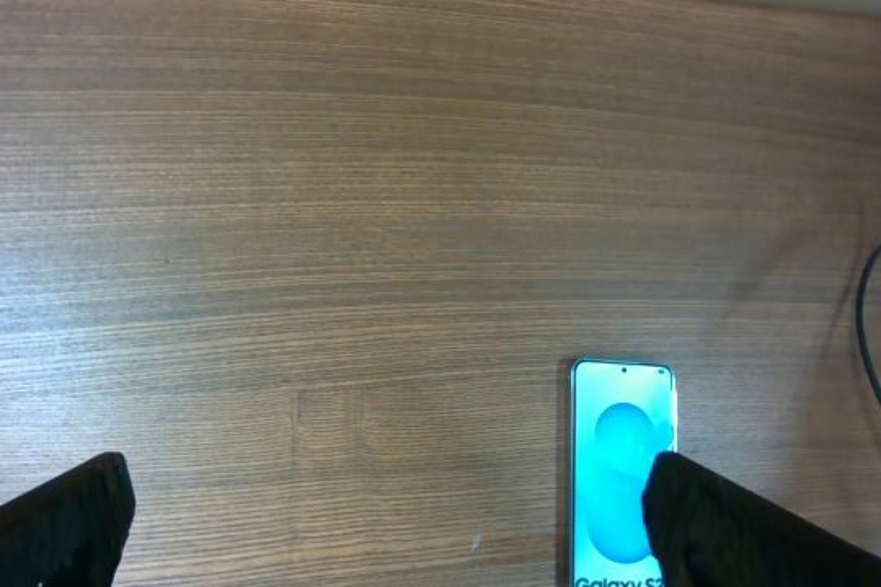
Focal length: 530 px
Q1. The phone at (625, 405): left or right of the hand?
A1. right

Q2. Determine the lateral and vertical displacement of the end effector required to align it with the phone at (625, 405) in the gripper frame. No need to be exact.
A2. right 15 centimetres; down 14 centimetres

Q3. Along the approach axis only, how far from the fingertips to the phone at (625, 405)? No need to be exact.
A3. approx. 20 centimetres

